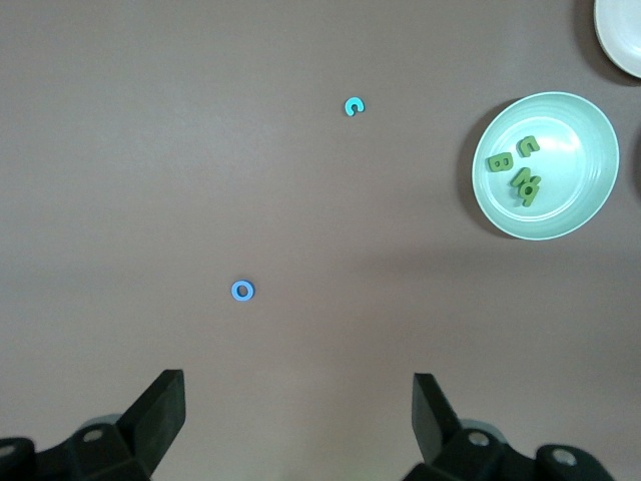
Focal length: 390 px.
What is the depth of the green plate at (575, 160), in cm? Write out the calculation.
Actual size ≈ 19.7 cm
Opposite edges: (491, 220), (600, 110)
Apparent size = √((600 − 491)² + (220 − 110)²) = 155 px
Distance = focal length × actual size ÷ apparent size = 390 × 19.7 ÷ 155 = 49.6 cm
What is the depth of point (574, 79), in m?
0.53
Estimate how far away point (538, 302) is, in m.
0.59
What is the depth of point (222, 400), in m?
0.63
